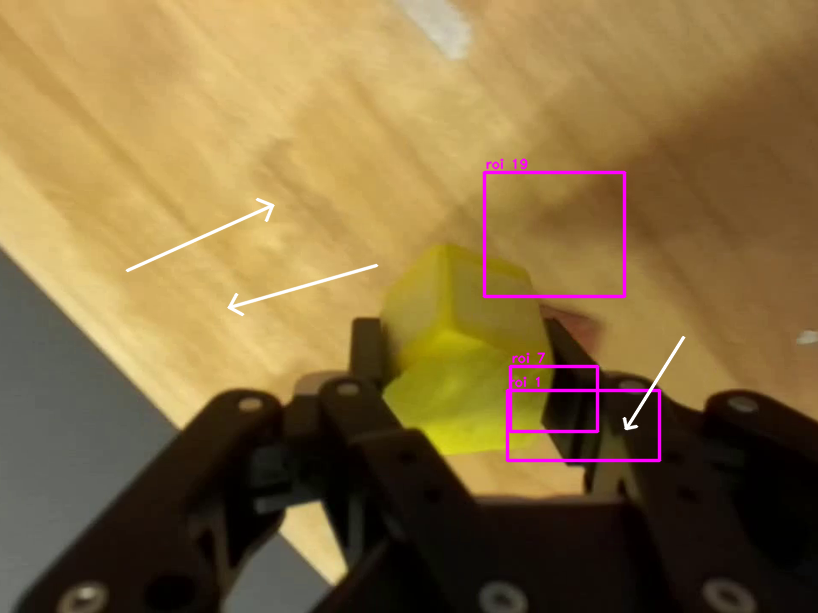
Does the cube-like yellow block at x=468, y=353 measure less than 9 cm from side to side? yes
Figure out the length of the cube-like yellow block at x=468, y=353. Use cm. 6
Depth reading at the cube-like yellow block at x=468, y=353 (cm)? 14
